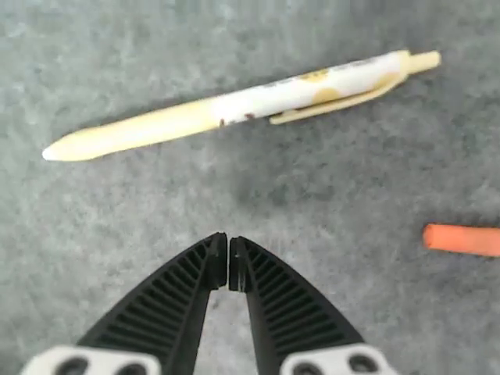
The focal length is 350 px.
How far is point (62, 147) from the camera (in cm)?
13.8
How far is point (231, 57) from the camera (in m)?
0.129
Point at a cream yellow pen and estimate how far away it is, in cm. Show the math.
Pixel: (233, 105)
Edge pixels: (47, 160), (441, 61)
Size in pixels = √((441 − 47)² + (160 − 61)²) = 406 px
Actual size ≈ 15.2 cm
Depth = focal length × actual size / size in pixels = 350 × 15.2 / 406 = 13.1 cm
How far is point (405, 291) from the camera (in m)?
0.141
